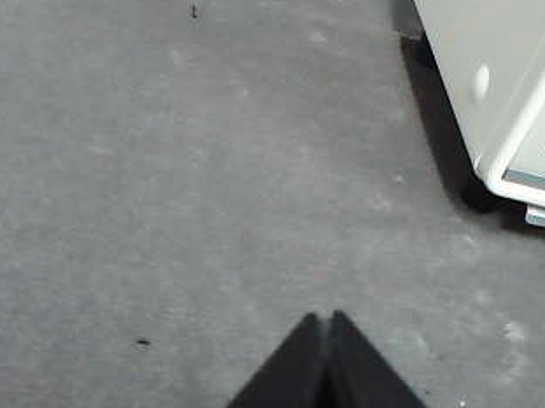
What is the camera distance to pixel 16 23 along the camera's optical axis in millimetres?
394

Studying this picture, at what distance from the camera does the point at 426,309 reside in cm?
32.2

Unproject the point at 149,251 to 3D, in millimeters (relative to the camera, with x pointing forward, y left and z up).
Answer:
(301, 45, -17)

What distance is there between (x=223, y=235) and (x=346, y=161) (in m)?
0.092

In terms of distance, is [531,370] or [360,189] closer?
[531,370]

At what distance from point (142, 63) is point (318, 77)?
3.95 inches

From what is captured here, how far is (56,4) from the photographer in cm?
41.9

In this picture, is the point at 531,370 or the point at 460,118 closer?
the point at 531,370

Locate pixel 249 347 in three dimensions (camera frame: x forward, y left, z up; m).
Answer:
(0.280, 0.008, -0.049)

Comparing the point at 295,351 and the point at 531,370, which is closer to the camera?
the point at 295,351

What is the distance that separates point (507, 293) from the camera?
346 mm

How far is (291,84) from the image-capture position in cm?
42.9

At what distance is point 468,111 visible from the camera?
37.6 centimetres

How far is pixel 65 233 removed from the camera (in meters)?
0.296

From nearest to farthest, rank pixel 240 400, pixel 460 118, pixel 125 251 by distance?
1. pixel 240 400
2. pixel 125 251
3. pixel 460 118

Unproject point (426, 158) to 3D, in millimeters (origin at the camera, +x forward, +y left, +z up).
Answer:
(412, -81, 24)

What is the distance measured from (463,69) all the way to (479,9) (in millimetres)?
31

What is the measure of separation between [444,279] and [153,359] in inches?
5.32

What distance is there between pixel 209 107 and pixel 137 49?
54 millimetres

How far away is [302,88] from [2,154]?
169 millimetres

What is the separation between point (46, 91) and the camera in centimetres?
35.7

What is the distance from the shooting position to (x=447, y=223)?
14.65 inches

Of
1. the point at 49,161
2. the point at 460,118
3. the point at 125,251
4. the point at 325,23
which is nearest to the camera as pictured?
the point at 125,251
